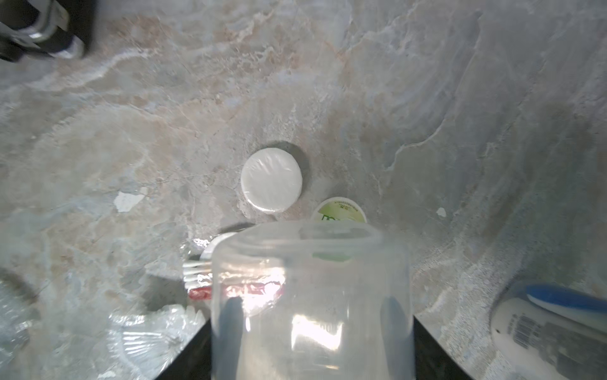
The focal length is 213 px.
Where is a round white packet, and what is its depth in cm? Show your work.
Pixel: (270, 180)
Endpoints: (254, 153), (287, 208)
Size in the image = sqrt((287 - 254)^2 + (208 - 153)^2) = 64 px
Physical size ≈ 4.8 cm
Distance from the camera = focal length * physical size / size in the image = 213 * 4.8 / 64 = 16.0 cm
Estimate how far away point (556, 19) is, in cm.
21.8
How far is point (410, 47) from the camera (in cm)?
19.8
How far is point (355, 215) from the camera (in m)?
0.175
